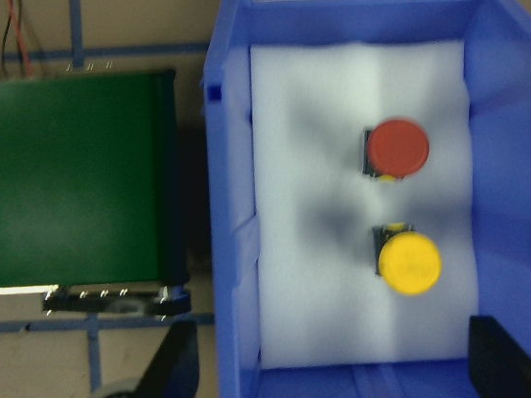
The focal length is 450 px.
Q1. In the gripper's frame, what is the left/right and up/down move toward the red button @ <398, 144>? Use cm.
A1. right by 5.0 centimeters, up by 5.9 centimeters

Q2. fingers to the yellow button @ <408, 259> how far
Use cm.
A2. 12.7 centimeters

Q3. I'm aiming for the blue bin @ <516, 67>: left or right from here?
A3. right

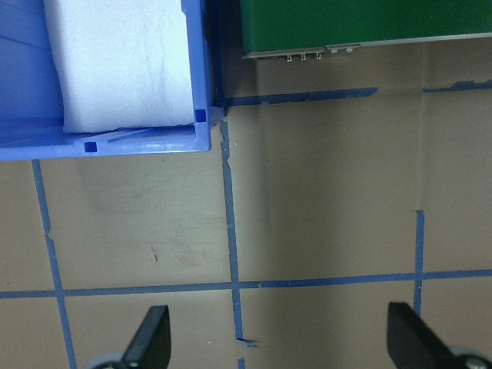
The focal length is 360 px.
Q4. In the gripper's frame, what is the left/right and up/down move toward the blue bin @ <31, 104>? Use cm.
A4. left by 23.3 centimeters, up by 11.7 centimeters

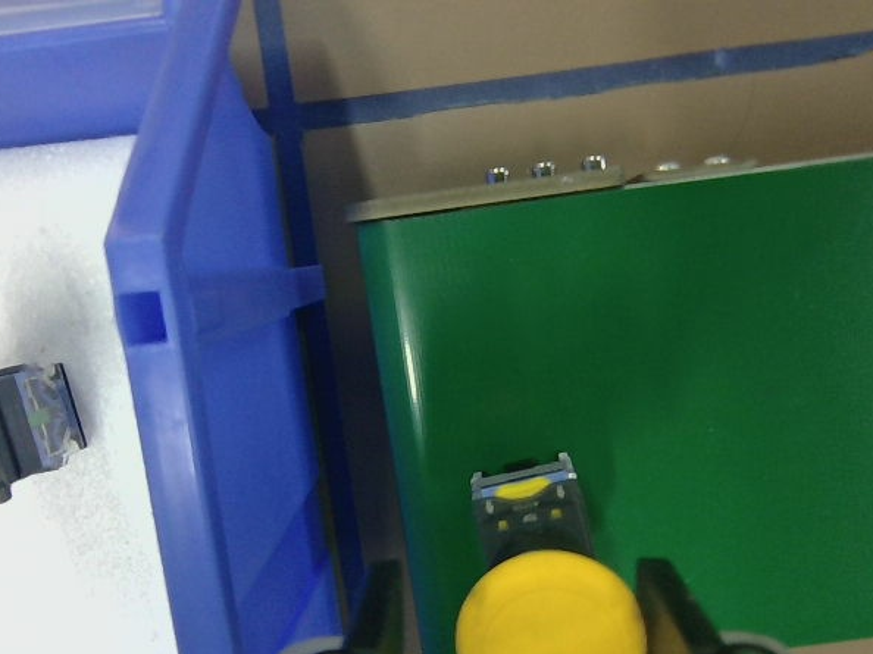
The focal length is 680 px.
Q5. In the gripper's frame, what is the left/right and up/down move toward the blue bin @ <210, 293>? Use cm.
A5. left by 6.9 centimeters, up by 7.2 centimeters

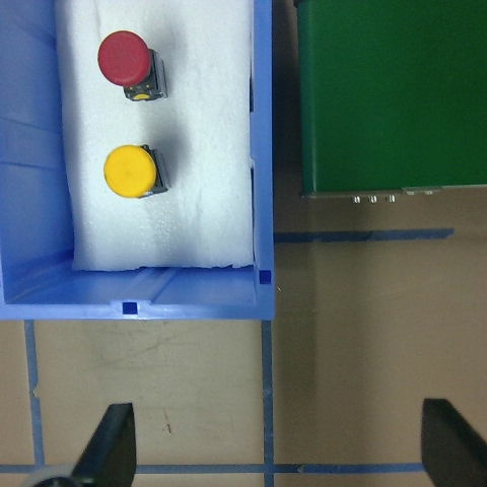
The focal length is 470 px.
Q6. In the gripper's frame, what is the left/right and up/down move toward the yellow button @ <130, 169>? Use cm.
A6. left by 9.4 centimeters, up by 9.1 centimeters

